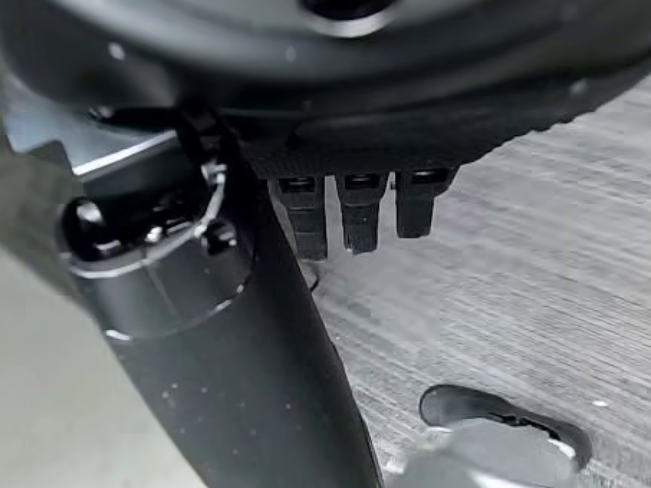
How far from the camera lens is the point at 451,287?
0.59 m

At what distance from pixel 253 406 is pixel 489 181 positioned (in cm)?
57.7

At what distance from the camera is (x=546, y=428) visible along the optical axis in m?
0.52

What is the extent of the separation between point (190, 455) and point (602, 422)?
0.59 metres

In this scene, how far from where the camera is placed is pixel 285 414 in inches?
3.11

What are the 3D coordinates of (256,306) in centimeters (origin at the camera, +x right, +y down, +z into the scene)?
(-1.2, 1.0, 7.1)

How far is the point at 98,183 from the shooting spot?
0.210 feet

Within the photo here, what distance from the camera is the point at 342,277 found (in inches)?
25.41

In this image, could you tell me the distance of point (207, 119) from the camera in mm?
64

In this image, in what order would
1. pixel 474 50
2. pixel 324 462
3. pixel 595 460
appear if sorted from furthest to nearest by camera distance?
1. pixel 595 460
2. pixel 324 462
3. pixel 474 50

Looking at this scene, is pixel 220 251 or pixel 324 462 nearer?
pixel 220 251

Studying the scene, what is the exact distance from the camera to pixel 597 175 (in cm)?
55.6

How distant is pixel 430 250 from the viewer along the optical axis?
607mm

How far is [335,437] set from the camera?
88 mm

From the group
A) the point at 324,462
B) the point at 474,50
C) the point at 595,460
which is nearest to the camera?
the point at 474,50

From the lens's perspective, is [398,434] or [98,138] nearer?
[98,138]

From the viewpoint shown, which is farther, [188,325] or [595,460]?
[595,460]

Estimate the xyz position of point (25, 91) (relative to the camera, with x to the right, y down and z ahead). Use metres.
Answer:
(-0.043, -0.022, 0.063)

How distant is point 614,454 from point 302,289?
592 mm

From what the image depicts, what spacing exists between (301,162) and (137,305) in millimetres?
38

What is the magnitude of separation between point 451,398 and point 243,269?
1.836ft

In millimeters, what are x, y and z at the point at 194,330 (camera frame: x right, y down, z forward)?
(-21, 14, 66)
